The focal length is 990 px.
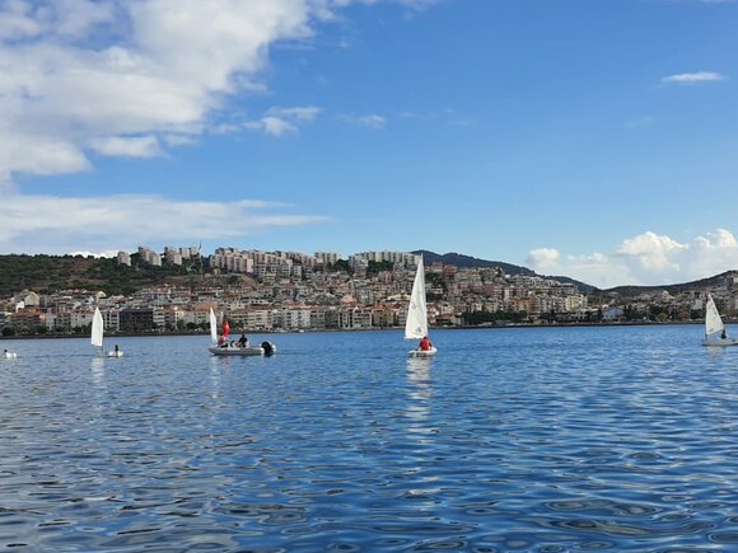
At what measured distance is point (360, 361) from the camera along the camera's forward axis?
219 ft

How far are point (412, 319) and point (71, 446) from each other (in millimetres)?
40403

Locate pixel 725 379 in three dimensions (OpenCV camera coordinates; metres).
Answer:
(14.05, 4.06, 38.41)

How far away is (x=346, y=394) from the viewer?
35.0 m

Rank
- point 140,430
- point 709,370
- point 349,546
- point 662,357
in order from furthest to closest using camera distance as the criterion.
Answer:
point 662,357
point 709,370
point 140,430
point 349,546

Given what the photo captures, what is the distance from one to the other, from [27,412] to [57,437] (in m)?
8.15

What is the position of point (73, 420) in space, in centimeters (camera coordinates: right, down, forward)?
(-819, 399, 2755)

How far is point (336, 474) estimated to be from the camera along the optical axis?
16.3m

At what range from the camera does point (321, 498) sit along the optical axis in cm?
1415

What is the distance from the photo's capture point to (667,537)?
11.2 metres

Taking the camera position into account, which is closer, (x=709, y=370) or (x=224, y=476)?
(x=224, y=476)

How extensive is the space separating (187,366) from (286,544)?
53.9 meters

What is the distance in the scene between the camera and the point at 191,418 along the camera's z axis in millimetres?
27161

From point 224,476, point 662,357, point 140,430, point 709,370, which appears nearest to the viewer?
point 224,476

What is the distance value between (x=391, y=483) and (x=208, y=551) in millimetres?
4649

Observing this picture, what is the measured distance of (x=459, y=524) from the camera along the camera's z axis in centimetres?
1215

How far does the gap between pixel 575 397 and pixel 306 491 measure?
59.2 feet

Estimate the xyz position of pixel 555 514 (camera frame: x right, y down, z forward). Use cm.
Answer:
(240, 307, 1263)

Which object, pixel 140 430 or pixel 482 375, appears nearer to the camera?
pixel 140 430

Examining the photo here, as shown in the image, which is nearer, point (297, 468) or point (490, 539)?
point (490, 539)

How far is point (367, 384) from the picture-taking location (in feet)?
134

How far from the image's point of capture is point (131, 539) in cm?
1191

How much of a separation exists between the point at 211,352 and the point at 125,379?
26.2 meters
